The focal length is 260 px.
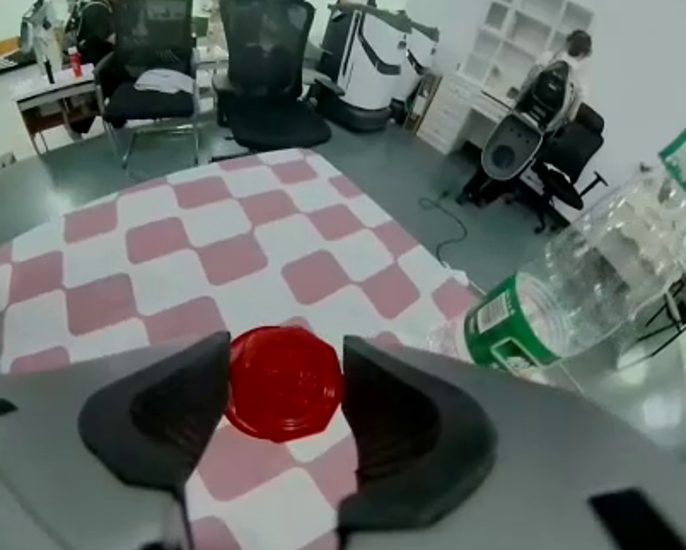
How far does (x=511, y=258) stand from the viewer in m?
1.881

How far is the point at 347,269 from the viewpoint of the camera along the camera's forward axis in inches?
14.72

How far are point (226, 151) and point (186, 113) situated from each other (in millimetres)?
623

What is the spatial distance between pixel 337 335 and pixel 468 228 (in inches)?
74.71

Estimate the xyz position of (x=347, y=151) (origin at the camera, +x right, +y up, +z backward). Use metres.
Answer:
(0.063, 1.010, -1.983)

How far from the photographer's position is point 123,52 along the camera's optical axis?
788mm

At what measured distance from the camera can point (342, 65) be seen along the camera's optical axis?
177.6cm

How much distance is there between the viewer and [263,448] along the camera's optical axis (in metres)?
0.230

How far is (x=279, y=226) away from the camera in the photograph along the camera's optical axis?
0.372 metres

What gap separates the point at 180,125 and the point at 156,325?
2.146 meters

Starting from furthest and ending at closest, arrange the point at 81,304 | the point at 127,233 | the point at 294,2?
the point at 294,2 > the point at 127,233 > the point at 81,304

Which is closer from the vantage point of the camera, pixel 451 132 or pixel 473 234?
pixel 473 234

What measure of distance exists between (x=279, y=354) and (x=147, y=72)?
1.847 meters

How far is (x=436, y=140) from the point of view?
97.25 inches

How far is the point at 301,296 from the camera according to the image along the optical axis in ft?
1.072

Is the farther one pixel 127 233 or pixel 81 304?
pixel 127 233

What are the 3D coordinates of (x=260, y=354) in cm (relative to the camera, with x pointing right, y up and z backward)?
(-3.2, -3.3, -10.1)

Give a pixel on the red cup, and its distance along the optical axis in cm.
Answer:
(285, 383), 10.2 cm

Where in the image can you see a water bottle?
(584,280)
